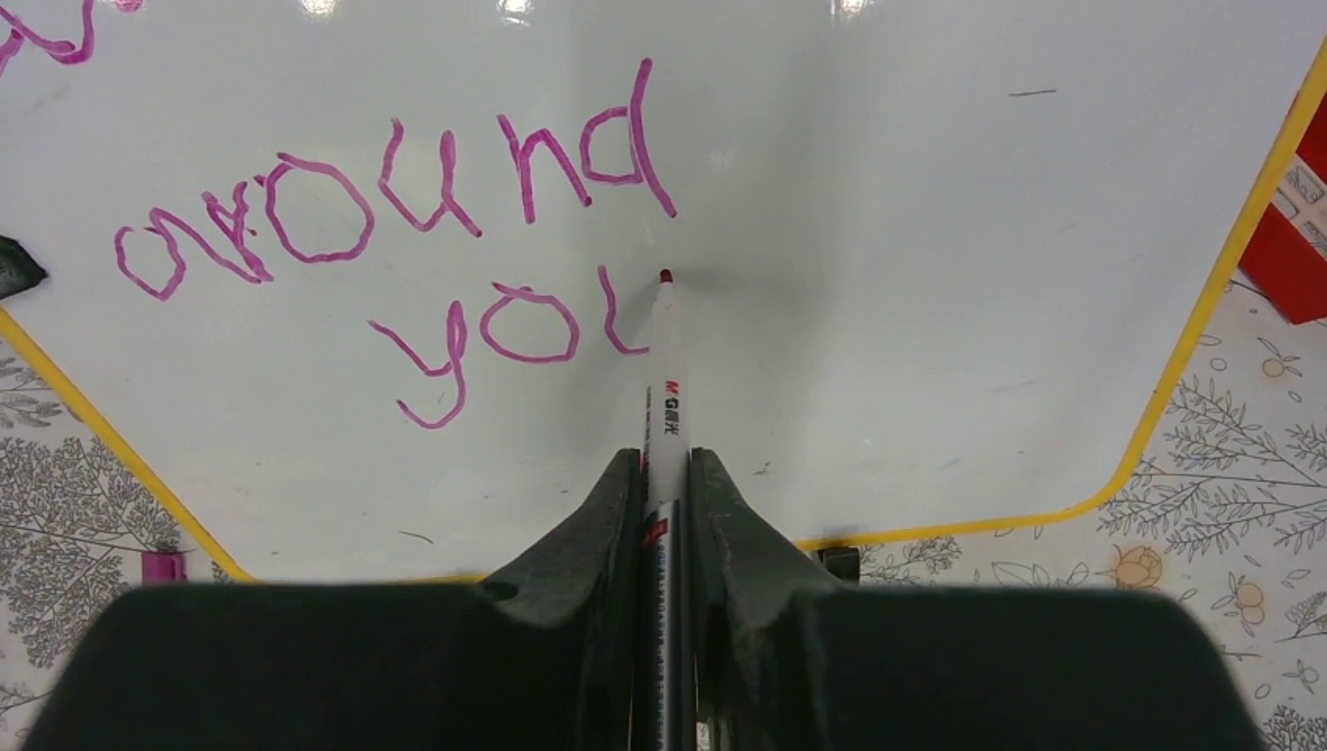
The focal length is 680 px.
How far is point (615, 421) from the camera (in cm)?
22.0
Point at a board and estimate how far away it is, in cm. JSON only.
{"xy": [357, 202], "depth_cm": 17.0}
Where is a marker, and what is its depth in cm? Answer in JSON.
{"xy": [665, 684], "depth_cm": 9.5}
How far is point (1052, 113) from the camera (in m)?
0.162
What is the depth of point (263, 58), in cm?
14.9
